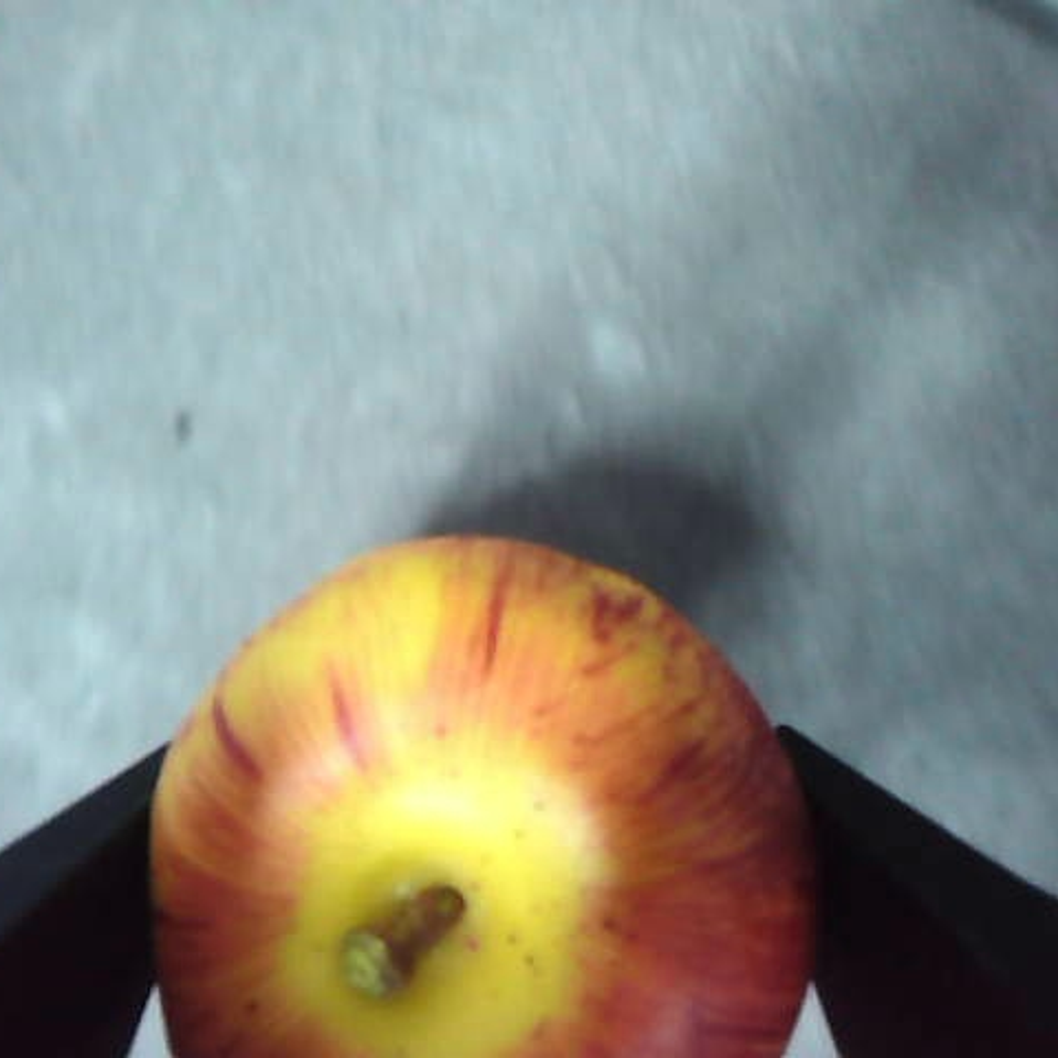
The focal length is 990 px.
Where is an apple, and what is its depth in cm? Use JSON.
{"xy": [474, 818], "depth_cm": 8.3}
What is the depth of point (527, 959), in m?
0.081
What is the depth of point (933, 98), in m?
0.144
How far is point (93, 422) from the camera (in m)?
0.160
